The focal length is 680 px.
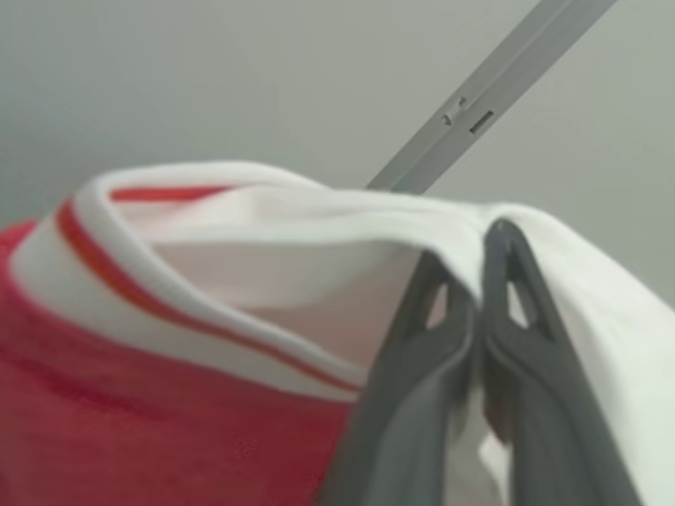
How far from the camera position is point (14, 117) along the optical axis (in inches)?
26.82

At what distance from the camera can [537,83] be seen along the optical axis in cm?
71.1

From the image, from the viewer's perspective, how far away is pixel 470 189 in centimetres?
79.9

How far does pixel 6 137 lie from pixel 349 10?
1.155 ft

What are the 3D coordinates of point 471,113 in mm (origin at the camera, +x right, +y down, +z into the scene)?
(150, -155, 729)

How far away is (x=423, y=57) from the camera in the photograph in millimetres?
672

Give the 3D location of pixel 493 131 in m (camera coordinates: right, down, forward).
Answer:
(0.181, -0.140, 0.754)

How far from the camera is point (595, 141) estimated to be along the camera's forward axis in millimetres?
779

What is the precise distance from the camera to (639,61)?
0.701 m

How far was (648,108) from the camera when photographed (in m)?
0.748

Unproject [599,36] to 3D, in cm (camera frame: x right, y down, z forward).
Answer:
(28.1, -23.3, 67.4)

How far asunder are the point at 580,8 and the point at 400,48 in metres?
0.191

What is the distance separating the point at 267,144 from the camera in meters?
0.729

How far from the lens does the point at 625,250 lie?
3.053 ft
